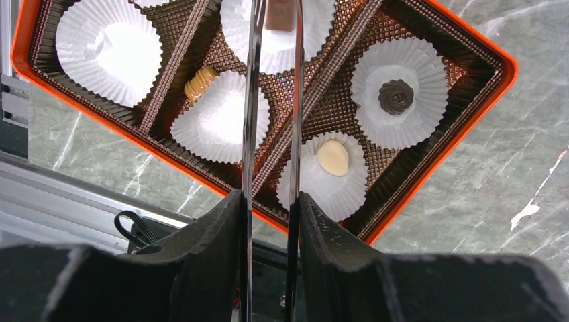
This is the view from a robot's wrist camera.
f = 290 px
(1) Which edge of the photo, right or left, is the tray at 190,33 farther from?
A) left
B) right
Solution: B
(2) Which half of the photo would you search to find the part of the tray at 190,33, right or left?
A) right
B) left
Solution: B
